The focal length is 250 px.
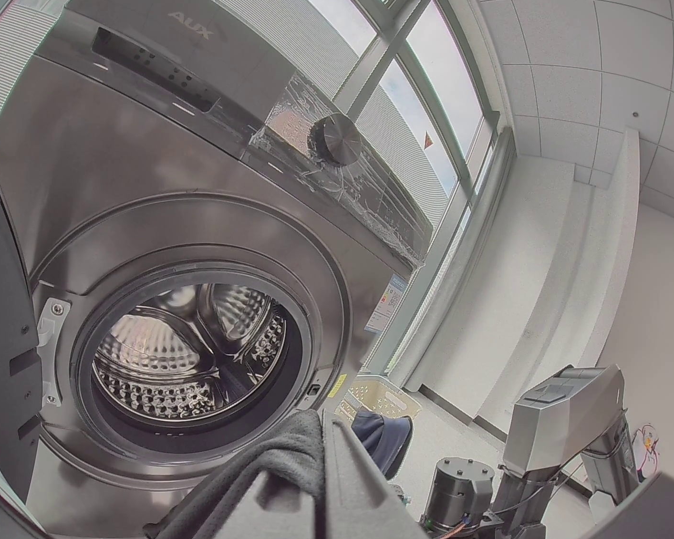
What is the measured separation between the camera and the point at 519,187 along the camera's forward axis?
2.265 meters

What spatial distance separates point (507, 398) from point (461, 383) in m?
0.516

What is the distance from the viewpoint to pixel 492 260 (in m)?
2.248

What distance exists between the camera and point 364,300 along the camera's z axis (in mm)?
394

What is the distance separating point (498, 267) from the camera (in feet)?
7.224

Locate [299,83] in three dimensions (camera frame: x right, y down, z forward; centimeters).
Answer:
(-3.4, -19.0, 21.7)

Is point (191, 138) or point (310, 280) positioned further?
point (310, 280)

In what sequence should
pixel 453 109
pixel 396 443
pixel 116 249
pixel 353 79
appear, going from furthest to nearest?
pixel 453 109
pixel 353 79
pixel 396 443
pixel 116 249

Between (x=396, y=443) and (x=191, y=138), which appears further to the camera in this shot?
(x=396, y=443)

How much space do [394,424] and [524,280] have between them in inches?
87.10

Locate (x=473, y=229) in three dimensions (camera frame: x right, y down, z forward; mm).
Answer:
(1312, -395, 2221)

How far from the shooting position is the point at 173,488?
10.21 inches

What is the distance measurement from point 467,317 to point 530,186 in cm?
155.8

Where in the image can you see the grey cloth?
(276, 463)

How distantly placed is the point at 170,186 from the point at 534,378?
2847 millimetres

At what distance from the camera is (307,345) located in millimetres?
350

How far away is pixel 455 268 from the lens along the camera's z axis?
86.07 inches

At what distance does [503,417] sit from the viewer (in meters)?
1.919
